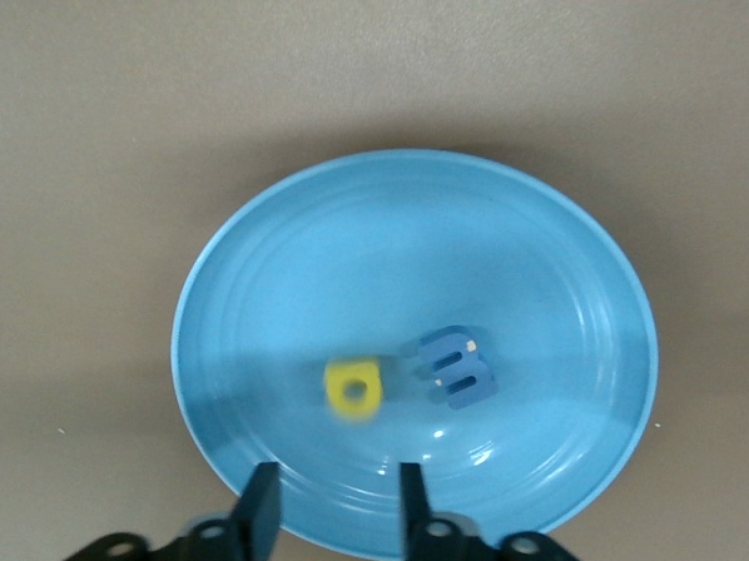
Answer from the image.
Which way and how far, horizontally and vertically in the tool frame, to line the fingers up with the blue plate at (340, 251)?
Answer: 0.1 centimetres left, 8.1 centimetres up
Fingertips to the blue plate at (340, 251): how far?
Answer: around 9.1 centimetres
